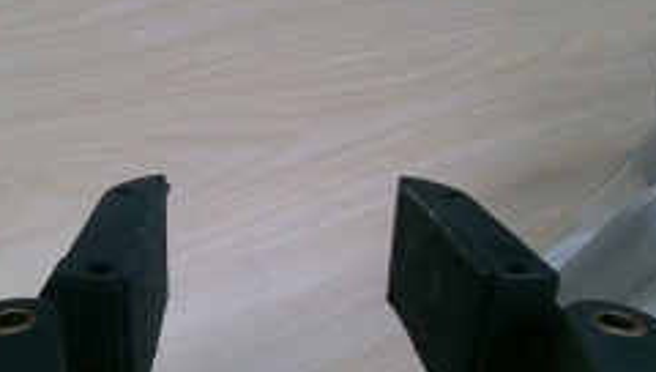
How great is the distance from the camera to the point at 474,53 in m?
0.366

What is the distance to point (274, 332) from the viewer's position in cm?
20.9

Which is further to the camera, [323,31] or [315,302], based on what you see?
[323,31]

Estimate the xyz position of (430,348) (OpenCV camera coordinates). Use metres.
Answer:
(0.017, 0.028, 0.102)

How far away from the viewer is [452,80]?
34.1cm

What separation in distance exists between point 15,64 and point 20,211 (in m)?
0.089

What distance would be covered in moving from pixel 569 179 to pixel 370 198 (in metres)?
0.108

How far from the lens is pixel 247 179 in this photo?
0.255 m

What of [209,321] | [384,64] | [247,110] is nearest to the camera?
[209,321]

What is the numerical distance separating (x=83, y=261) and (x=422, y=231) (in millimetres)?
58

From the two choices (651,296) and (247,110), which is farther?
(247,110)

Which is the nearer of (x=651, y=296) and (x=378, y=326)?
(x=651, y=296)

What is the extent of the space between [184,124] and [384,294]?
0.116 meters

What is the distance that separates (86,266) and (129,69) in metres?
0.226

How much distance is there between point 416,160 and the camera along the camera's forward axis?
290 mm

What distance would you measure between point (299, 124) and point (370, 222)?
62mm

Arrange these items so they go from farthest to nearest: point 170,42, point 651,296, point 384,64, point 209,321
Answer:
point 384,64 → point 170,42 → point 209,321 → point 651,296

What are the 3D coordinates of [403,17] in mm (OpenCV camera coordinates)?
(43, -100, 374)

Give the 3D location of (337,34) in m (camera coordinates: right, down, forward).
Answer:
(0.004, -0.085, 0.345)

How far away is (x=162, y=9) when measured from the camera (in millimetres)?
320

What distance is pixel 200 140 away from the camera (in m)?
0.262

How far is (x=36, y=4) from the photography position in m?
0.298

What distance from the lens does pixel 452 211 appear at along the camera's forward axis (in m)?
0.103
